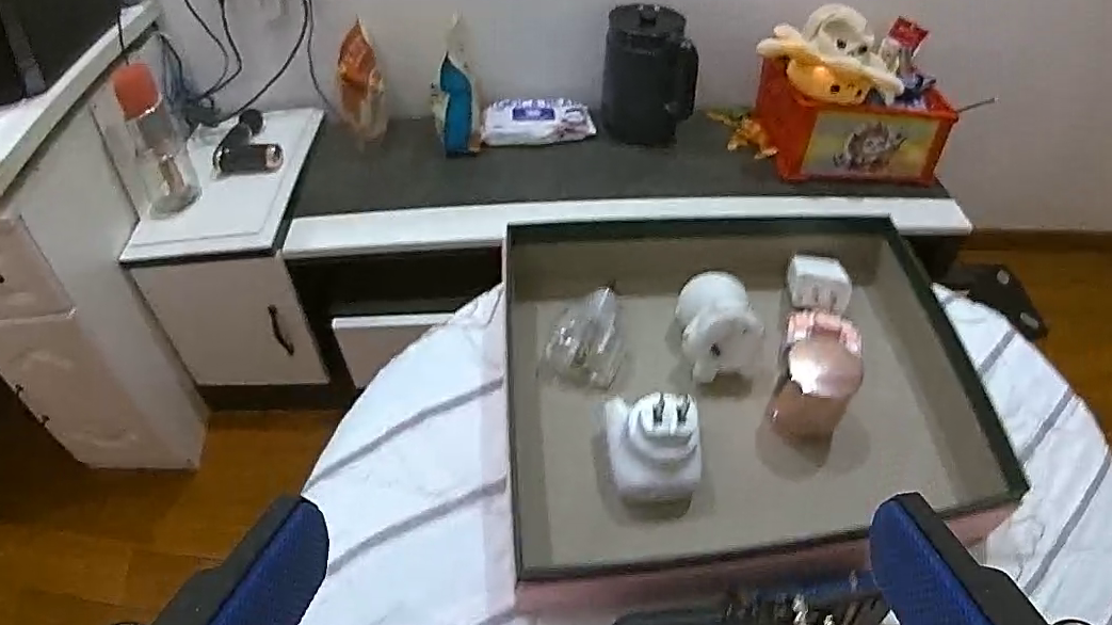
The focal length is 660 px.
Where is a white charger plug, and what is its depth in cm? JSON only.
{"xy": [654, 452], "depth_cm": 32.0}
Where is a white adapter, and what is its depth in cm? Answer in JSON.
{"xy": [818, 281], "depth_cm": 41.8}
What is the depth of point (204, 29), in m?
0.97
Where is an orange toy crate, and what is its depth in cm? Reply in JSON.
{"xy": [853, 131], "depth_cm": 102.4}
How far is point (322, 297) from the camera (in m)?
1.01
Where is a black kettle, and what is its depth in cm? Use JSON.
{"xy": [645, 73], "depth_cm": 101.8}
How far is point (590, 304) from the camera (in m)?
0.41
